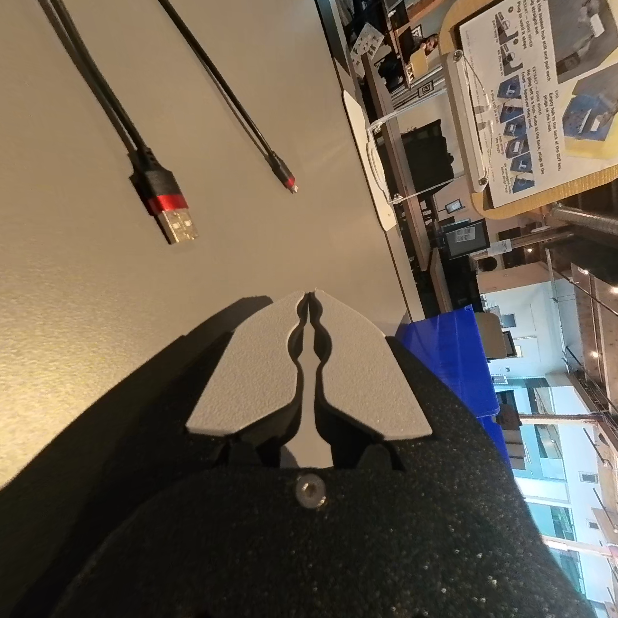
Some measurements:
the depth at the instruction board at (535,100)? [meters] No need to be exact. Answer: 0.41 m.
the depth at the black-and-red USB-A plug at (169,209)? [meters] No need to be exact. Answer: 0.10 m.
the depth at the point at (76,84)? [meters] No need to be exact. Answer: 0.09 m.
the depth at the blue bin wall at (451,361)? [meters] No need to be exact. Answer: 0.29 m.
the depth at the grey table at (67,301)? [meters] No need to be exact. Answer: 0.08 m.
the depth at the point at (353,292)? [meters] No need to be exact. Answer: 0.28 m.
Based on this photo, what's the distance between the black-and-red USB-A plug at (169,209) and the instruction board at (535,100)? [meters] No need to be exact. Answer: 0.59 m.
